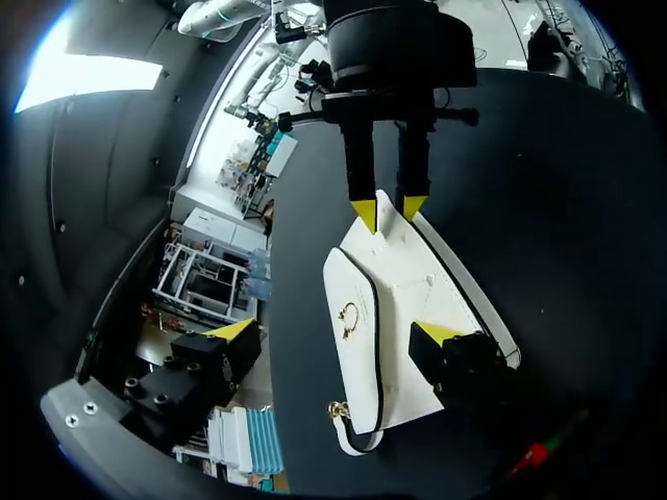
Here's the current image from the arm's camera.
Which object has the greater depth, the gold clasp @ 350,318 or the bag @ 381,333? The gold clasp
how far is the gold clasp @ 350,318 from the bag @ 381,333 in real life
(in m) Roughly 0.04 m
Give the 3D distance separating the spot at 173,245 and the spot at 197,323. (in m) Roughly 2.00 m
